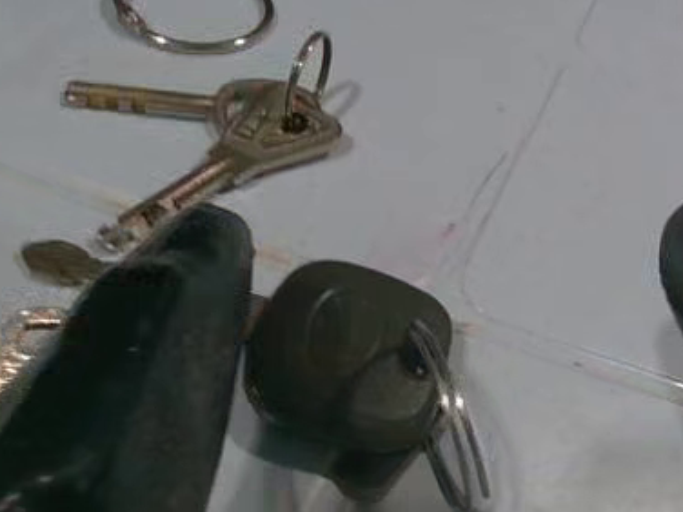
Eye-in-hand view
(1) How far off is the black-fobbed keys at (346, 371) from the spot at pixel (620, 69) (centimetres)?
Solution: 14.7
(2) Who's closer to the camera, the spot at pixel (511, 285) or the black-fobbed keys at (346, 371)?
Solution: black-fobbed keys at (346, 371)
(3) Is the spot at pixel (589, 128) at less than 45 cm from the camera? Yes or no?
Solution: yes
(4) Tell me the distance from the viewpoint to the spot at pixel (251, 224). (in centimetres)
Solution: 14.7
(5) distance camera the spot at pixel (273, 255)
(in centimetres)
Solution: 14.3
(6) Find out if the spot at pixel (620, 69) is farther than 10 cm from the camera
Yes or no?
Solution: yes
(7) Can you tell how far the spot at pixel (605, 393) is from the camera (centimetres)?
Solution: 13.7
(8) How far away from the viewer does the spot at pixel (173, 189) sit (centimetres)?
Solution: 14.6
